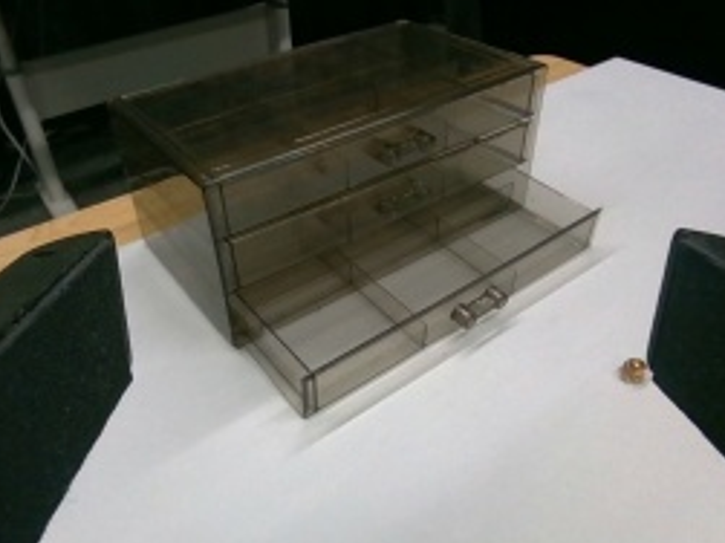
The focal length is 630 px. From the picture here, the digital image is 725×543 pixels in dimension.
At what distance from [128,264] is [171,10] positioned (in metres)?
1.964

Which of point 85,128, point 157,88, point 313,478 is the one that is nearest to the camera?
point 313,478

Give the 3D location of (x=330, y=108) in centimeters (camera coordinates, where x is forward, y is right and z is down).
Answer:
(44.4, -2.3, -11.4)

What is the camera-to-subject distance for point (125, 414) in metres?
0.316

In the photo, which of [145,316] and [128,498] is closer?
[128,498]

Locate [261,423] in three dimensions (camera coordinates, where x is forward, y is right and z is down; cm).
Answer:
(31.0, -5.1, 7.6)

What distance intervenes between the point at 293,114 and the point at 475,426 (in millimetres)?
244

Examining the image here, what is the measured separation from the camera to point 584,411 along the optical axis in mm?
310

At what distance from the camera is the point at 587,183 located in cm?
48.7

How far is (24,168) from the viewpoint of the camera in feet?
6.064

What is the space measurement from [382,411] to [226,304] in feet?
0.323

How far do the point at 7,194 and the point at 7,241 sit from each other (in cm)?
153.8

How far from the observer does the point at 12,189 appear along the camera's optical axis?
1.816 metres

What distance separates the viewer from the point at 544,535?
0.258m

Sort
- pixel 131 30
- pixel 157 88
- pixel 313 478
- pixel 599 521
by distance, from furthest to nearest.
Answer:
pixel 131 30 → pixel 157 88 → pixel 313 478 → pixel 599 521

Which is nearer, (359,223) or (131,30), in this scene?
(359,223)

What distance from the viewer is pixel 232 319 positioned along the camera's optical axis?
0.337 metres

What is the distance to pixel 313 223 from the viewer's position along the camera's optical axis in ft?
1.114

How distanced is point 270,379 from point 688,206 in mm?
326

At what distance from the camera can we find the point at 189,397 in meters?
0.324

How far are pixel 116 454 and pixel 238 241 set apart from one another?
0.119 metres

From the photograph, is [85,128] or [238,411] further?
[85,128]

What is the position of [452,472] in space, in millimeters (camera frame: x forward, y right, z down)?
(284, 40, 91)
